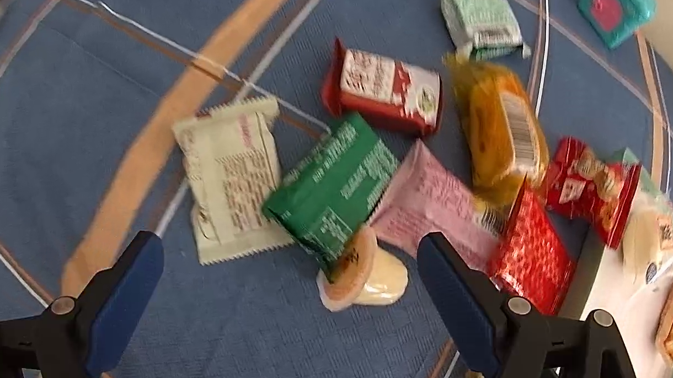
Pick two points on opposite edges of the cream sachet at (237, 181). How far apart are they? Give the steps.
Real size: about 8.8 cm
Endpoints: (223, 105), (252, 253)
Apparent size = sqrt((252 - 223)^2 + (253 - 105)^2) = 151 px
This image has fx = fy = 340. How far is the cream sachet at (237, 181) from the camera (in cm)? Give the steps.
Distance = focal length * real size / apparent size = 340 * 8.8 / 151 = 19.8 cm
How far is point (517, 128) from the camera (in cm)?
16.3
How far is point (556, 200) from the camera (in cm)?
17.9
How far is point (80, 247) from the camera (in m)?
0.181
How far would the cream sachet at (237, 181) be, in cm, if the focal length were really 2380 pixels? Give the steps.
Distance = focal length * real size / apparent size = 2380 * 8.8 / 151 = 138.7 cm
